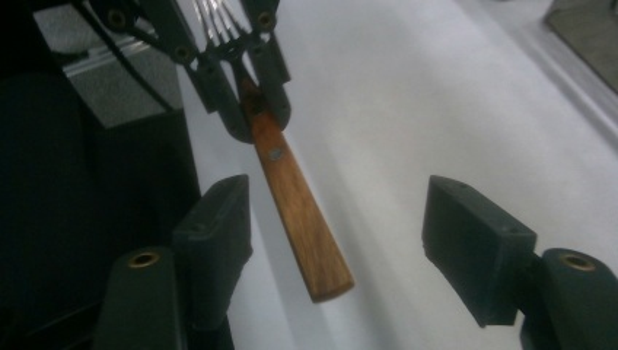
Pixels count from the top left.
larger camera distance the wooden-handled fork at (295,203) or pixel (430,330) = pixel (430,330)
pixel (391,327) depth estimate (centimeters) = 14
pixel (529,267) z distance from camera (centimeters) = 7
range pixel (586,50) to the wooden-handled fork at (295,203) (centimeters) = 20
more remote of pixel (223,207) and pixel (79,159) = pixel (79,159)
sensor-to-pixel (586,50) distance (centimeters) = 19
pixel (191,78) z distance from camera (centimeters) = 13
